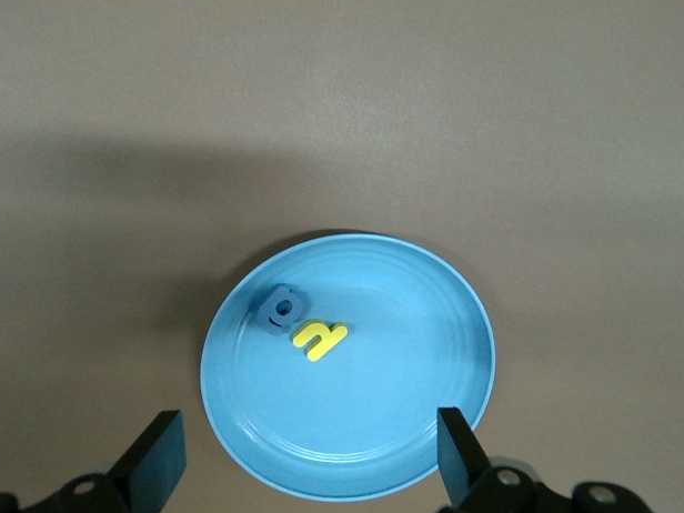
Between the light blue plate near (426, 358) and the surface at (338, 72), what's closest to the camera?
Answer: The surface at (338, 72) is the nearer one.
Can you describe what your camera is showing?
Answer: A round light blue plate holding a blue piece and a yellow piece, both shaped like letters, sits on a plain greyish-brown surface, with my two dark gripper fingers at the bottom.
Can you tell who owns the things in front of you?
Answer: No, I can't tell from the photo.
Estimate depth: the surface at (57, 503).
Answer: Maybe 10 cm.
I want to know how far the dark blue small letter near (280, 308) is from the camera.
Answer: 28 cm, roughly.
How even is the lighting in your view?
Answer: It's uneven, with a broad soft shadow falling across the left side.
